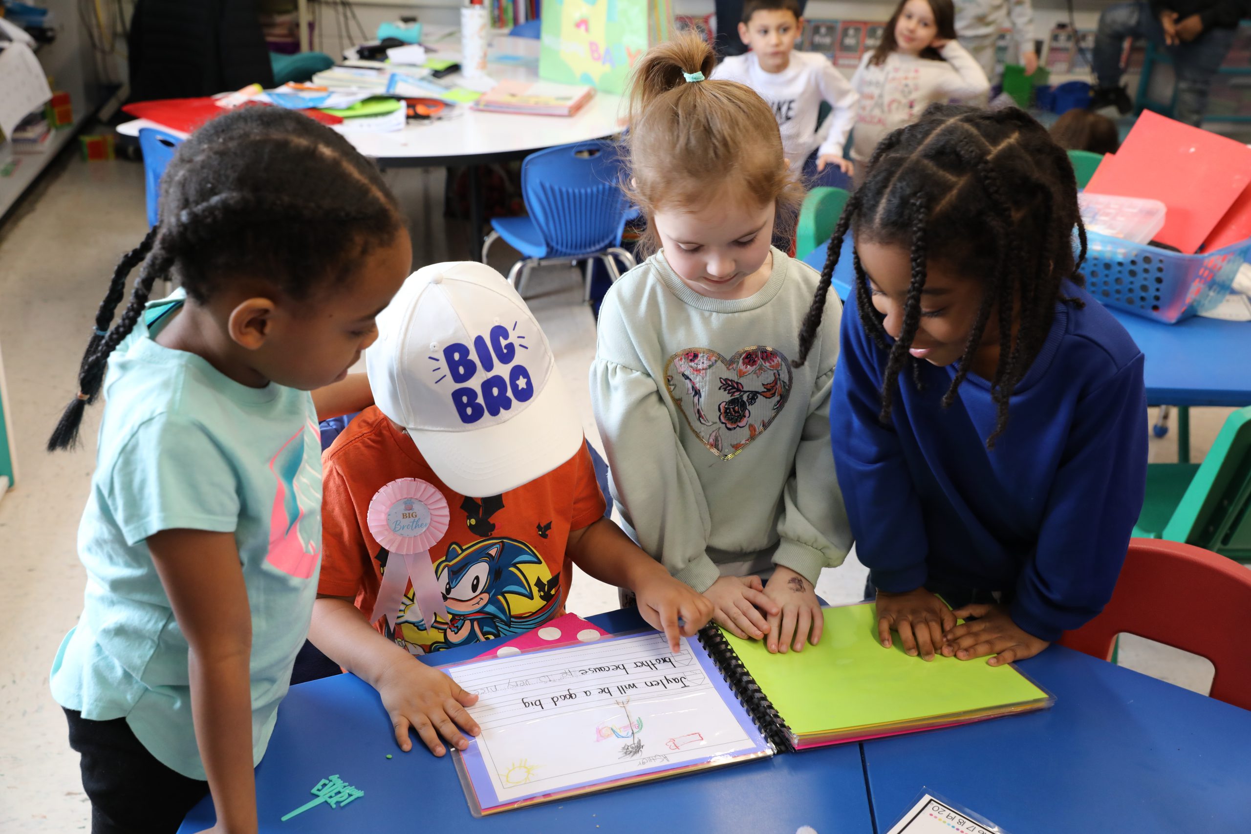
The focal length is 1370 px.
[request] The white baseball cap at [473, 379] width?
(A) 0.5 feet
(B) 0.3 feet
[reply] (A)
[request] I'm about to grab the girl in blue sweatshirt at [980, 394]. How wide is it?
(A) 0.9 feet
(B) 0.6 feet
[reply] (A)
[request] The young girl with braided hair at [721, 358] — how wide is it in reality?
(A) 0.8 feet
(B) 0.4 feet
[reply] (A)
